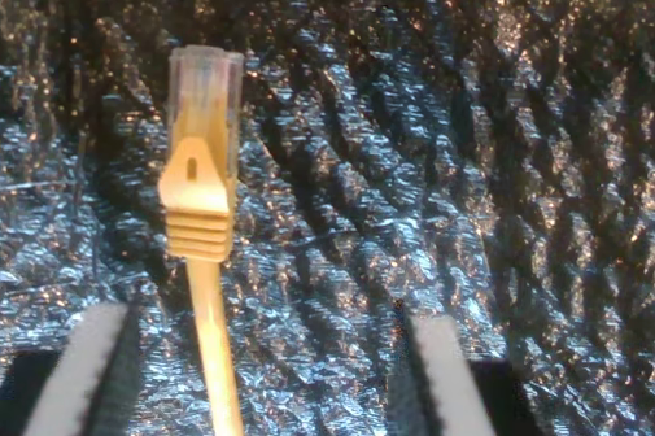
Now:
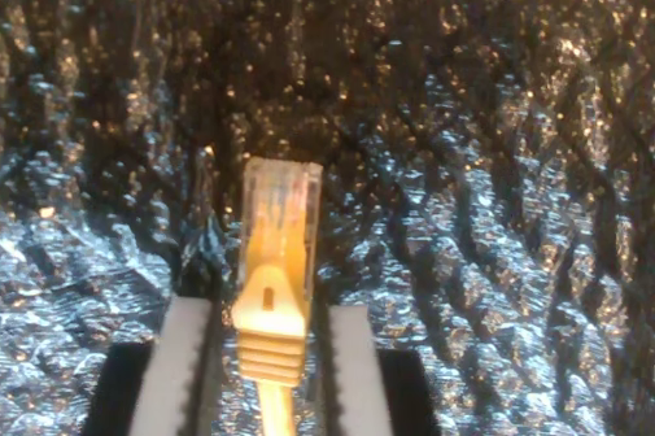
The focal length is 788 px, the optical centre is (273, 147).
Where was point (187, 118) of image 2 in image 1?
[58, 20]
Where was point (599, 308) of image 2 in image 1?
[476, 197]
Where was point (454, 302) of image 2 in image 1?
[337, 198]
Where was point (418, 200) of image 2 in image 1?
[289, 96]
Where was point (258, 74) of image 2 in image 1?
out of view
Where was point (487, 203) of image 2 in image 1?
[354, 96]
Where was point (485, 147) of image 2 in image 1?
[345, 40]
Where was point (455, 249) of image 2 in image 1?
[331, 144]
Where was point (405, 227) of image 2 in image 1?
[280, 123]
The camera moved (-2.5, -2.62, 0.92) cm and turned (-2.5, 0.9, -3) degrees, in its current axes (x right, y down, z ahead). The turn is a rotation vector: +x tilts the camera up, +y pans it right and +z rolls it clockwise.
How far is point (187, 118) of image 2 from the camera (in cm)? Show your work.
Same point in image 1: (58, 20)
Lens distortion: small
Corrected for the turn = (58, 20) rotated by (2.5, -0.9, 3) degrees = (51, -28)
Disparity in y = -28 − 118 = -146 px
Pixels from centre = -28 − 147 = -175 px
Depth = (focal length × move down − pixels from centre × move ahead) / disparity = (788 × (-2.62) − (-175) × 0.92) / (-146) = (-2064.56 − (-161)) / (-146) = -1903.56 / (-146) = 13.0 cm
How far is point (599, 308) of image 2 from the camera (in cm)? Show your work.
Same point in image 1: (476, 197)
Lens distortion: small
Corrected for the turn = (476, 197) rotated by (2.5, -0.9, 3) degrees = (460, 173)
Disparity in x = 460 − 599 = -139 px
Pixels from centre = 460 − 273 = 187 px
Depth = (focal length × move right − pixels from centre × move ahead) / disparity = (788 × (-2.5) − 187 × 0.92) / (-139) = (-1970 − 172.04) / (-139) = -2142.04 / (-139) = 15.4 cm
